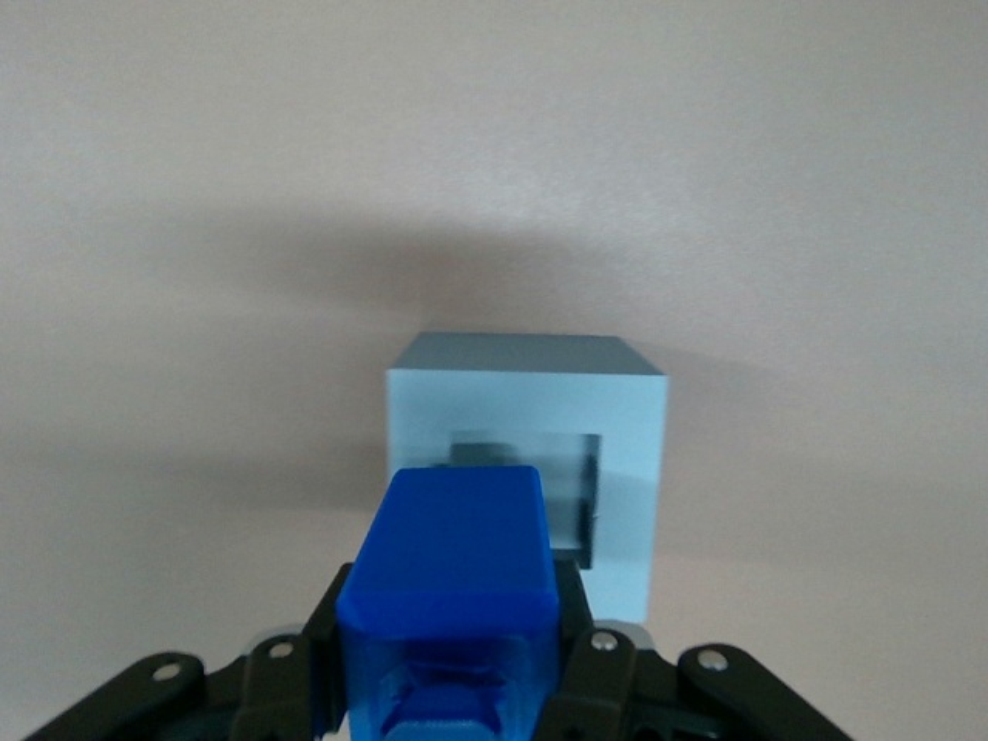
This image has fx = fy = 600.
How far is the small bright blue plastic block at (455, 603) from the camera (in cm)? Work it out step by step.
Physical size ≈ 4.5 cm
Edge pixels: (337, 603), (558, 603)
Size in the image = 558 - 337 = 221 px
Depth = focal length · physical size / size in the image = 600 · 4.5 / 221 = 12.2 cm
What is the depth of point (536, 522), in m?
0.15
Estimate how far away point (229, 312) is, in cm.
26.2
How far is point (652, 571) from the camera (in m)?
0.29
